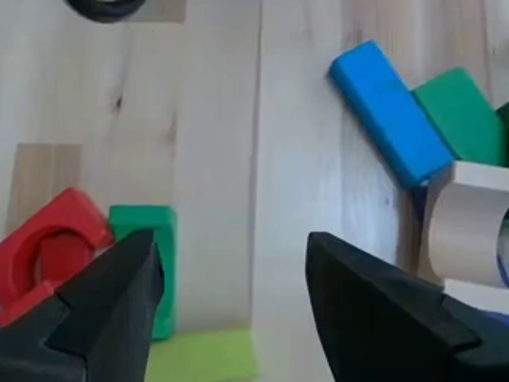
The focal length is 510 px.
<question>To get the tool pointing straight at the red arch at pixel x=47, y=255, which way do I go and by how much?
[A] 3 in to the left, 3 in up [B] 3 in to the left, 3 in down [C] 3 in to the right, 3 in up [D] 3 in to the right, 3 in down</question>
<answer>[B]</answer>
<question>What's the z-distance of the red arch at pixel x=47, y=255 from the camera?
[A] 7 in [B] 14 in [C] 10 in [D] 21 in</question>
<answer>[C]</answer>
